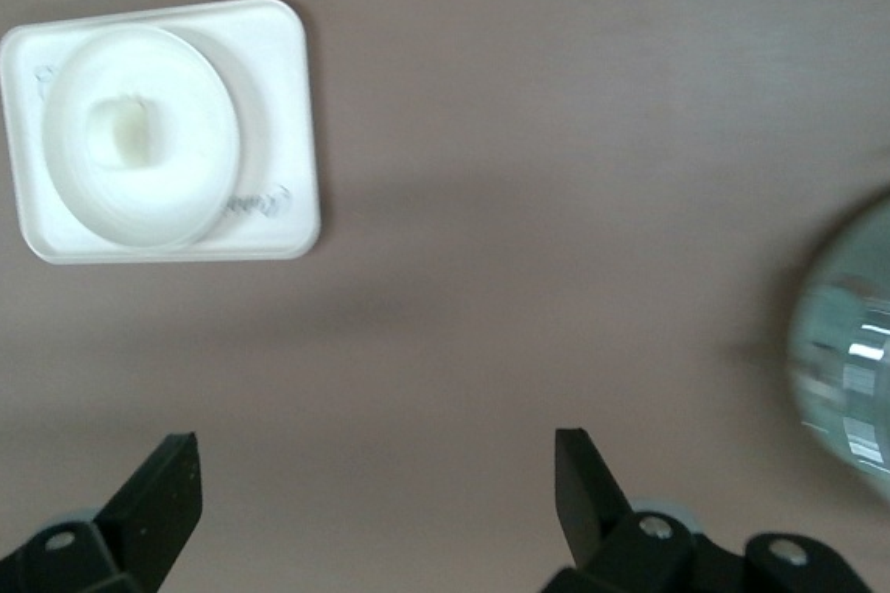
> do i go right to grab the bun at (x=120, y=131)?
Nope.
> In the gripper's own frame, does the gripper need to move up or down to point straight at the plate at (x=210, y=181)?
up
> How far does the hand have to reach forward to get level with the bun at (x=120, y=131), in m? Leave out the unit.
0.364
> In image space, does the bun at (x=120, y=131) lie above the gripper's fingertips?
Yep.
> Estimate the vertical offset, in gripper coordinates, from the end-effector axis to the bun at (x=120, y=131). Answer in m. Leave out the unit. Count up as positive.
0.096
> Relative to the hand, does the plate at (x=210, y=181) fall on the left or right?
left
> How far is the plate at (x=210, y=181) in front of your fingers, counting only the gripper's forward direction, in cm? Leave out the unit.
38.0
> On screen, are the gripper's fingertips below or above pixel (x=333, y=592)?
Above.
